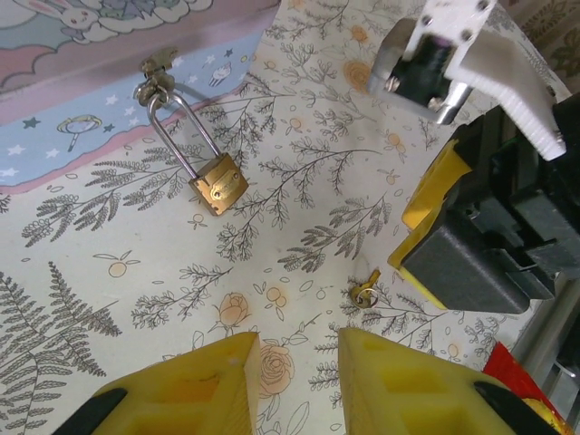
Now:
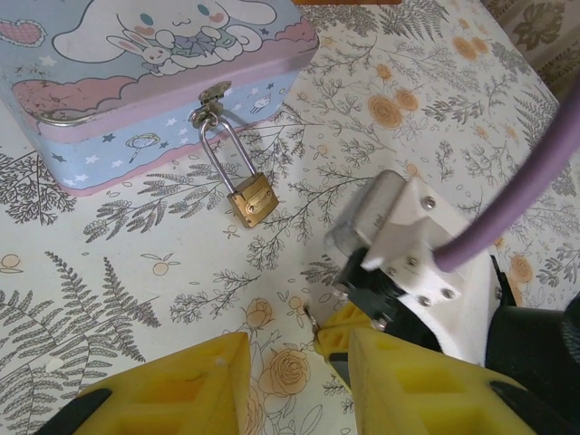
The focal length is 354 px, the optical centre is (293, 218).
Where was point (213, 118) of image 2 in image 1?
[163, 93]
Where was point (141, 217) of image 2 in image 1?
[91, 213]
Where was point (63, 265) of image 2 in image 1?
[1, 274]
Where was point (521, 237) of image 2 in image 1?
hidden
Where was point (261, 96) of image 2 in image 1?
[219, 65]
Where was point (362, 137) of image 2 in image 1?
[338, 107]
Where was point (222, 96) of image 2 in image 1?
[170, 66]
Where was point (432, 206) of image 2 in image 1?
moved
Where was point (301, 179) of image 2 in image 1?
[273, 158]
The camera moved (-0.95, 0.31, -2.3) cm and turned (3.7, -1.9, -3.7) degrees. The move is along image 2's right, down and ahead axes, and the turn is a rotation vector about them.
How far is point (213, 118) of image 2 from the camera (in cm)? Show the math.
Match in image 1: (163, 93)
Lens distortion: small
Corrected for the turn = (163, 93) rotated by (-3.7, 1.9, 3.7) degrees = (186, 112)
Parallax in x = 186 - 213 = -27 px
Pixels from centre = 186 - 293 = -107 px
Depth = (focal length * move right - pixels from centre * move ahead) / parallax = (354 * (-0.95) - (-107) * (-2.3)) / (-27) = (-336.3 - 246.1) / (-27) = -582.4 / (-27) = 21.6 cm
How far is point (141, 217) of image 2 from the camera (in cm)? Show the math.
Match in image 1: (91, 213)
Lens distortion: small
Corrected for the turn = (91, 213) rotated by (-3.7, 1.9, 3.7) degrees = (106, 223)
Parallax in x = 106 - 141 = -35 px
Pixels from centre = 106 - 293 = -187 px
Depth = (focal length * move right - pixels from centre * move ahead) / parallax = (354 * (-0.95) - (-187) * (-2.3)) / (-35) = (-336.3 - 430.1) / (-35) = -766.4 / (-35) = 21.9 cm
